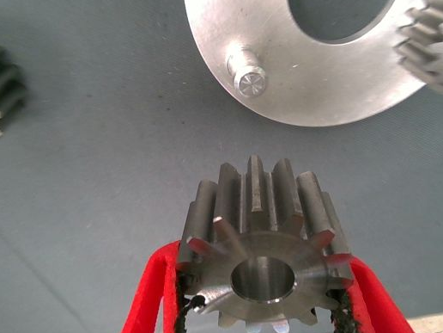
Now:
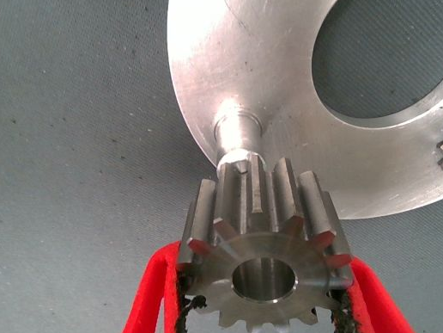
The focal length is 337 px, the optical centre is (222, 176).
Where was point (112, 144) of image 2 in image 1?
[159, 99]
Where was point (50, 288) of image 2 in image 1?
[127, 234]
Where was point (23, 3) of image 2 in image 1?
[88, 7]
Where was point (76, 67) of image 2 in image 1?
[128, 45]
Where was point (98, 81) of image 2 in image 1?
[143, 52]
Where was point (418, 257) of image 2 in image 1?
[413, 152]
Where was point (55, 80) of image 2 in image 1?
[114, 58]
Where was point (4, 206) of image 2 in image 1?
[87, 167]
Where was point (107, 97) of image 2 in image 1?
[151, 63]
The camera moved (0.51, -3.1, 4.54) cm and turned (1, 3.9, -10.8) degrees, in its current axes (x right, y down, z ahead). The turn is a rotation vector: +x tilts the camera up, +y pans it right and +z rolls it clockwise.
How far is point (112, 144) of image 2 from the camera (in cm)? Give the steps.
Same point in image 1: (159, 99)
Lens distortion: small
Without the rotation = (159, 99) rotated by (-1, -3.9, 10.8) degrees = (151, 91)
Disparity in y = 91 - 144 = -53 px
Pixels from centre = 91 - 176 = -85 px
Depth = (focal length · move down - pixels from centre · move ahead) / disparity = (337 · (-3.1) - (-85) · 4.54) / (-53) = (-1044.7 - (-385.9)) / (-53) = -658.8 / (-53) = 12.4 cm
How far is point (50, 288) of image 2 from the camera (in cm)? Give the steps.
Same point in image 1: (127, 234)
Lens distortion: small
Without the rotation = (127, 234) rotated by (-1, -3.9, 10.8) degrees = (91, 220)
Disparity in y = 220 - 288 = -68 px
Pixels from centre = 220 - 176 = 44 px
Depth = (focal length · move down - pixels from centre · move ahead) / disparity = (337 · (-3.1) - 44 · 4.54) / (-68) = (-1044.7 - 199.76) / (-68) = -1244.46 / (-68) = 18.3 cm
